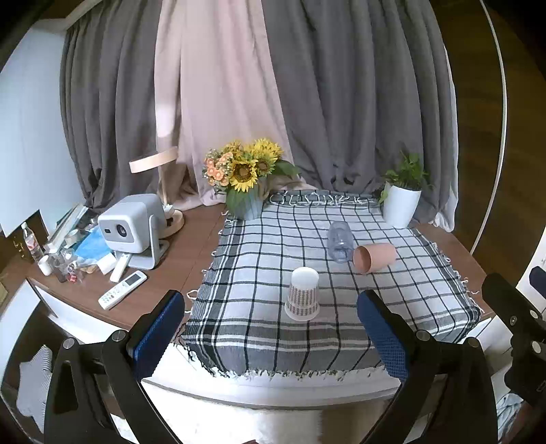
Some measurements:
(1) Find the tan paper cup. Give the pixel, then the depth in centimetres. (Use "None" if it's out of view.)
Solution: [374, 258], 45.0 centimeters
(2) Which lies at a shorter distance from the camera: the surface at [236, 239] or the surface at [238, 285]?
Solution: surface at [238, 285]
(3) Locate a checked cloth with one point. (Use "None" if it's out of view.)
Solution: [259, 266]
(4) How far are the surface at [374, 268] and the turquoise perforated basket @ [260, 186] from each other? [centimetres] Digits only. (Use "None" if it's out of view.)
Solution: None
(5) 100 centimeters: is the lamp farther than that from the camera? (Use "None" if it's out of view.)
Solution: no
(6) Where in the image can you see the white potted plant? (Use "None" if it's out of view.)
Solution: [403, 202]
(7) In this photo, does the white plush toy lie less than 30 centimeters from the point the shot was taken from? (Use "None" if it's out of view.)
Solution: None
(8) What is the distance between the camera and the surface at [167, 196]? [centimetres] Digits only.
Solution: 82.3
